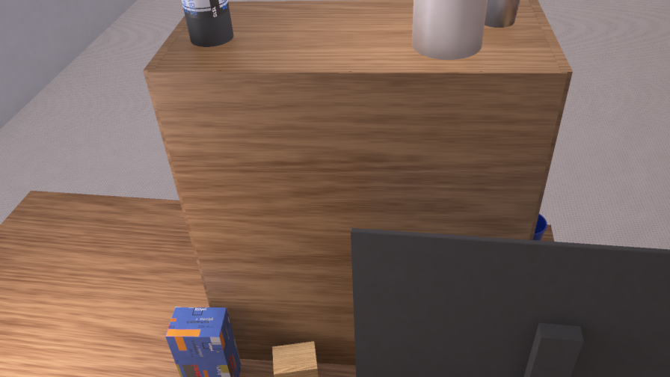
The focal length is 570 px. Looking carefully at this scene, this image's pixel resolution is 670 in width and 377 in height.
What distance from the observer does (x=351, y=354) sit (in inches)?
41.68

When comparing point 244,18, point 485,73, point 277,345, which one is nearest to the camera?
point 485,73

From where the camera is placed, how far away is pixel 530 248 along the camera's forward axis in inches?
28.16

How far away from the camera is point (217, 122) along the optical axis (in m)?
0.761

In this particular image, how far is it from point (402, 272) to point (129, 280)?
0.748 m

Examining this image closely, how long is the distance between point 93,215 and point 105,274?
9.03 inches

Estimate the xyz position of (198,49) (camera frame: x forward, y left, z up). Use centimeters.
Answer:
(76.7, 18.4, 18.7)

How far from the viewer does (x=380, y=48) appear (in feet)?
2.447

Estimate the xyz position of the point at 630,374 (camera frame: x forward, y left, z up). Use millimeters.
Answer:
(840, -436, -274)

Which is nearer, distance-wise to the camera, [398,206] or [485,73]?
[485,73]

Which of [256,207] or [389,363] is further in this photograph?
[389,363]

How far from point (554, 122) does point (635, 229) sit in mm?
1993

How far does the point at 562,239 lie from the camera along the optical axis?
7.840ft

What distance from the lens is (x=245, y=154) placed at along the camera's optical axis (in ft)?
2.591

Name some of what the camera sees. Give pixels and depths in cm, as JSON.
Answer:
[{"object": "box", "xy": [203, 342], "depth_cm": 94.6}, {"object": "block", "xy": [294, 360], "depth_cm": 99.7}]

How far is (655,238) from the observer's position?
2.369m

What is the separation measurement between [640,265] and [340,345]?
1.761ft

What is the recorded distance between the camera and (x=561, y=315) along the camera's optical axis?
783 mm
